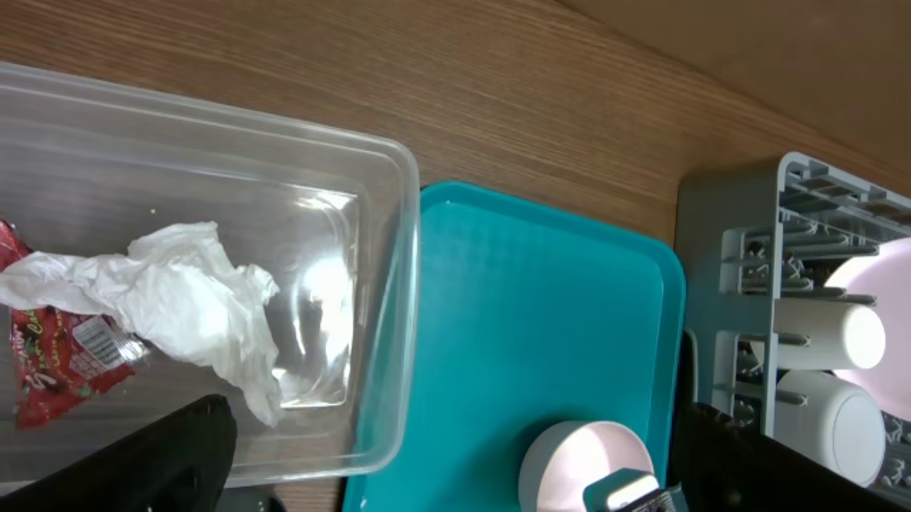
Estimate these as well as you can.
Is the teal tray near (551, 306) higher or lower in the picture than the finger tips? Higher
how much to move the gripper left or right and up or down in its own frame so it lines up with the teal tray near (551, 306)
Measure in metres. right by 0.085 and down by 0.152
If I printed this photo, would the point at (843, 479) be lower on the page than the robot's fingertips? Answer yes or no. Yes
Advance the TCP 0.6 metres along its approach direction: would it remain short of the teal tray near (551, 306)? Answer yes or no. No
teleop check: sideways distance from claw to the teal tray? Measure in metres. right by 0.085
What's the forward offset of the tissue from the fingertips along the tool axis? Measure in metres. 0.152
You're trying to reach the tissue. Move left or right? left
